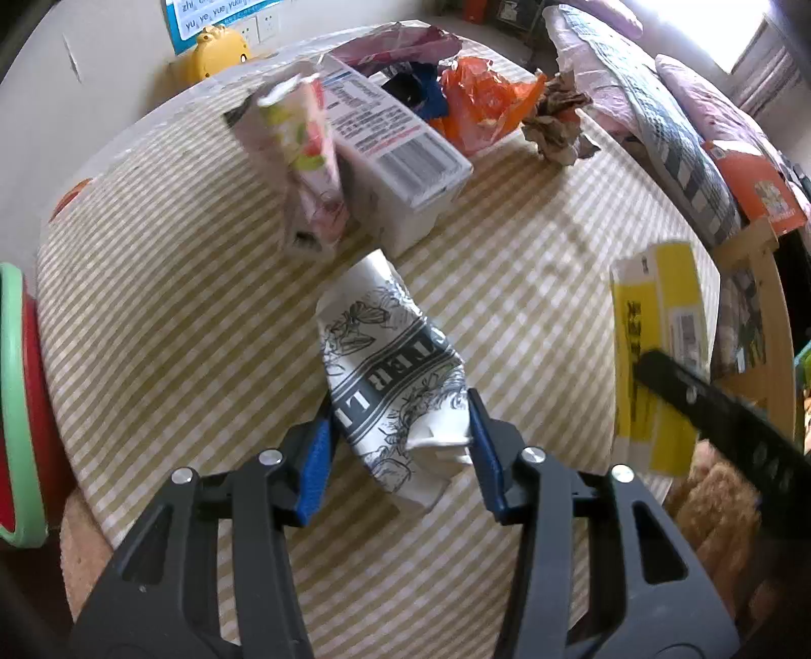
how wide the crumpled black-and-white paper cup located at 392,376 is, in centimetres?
That'd be about 4.8 cm.
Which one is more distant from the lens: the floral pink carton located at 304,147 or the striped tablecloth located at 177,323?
Looks like the striped tablecloth.
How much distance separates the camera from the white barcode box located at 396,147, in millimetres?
I'd estimate 112 mm.
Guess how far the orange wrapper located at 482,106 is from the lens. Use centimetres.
Maybe 14.8 cm.
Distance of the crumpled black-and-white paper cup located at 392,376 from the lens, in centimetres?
It's roughly 10.6 cm from the lens.
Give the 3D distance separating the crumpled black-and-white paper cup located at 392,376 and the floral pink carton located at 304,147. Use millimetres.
Close to 82 mm.
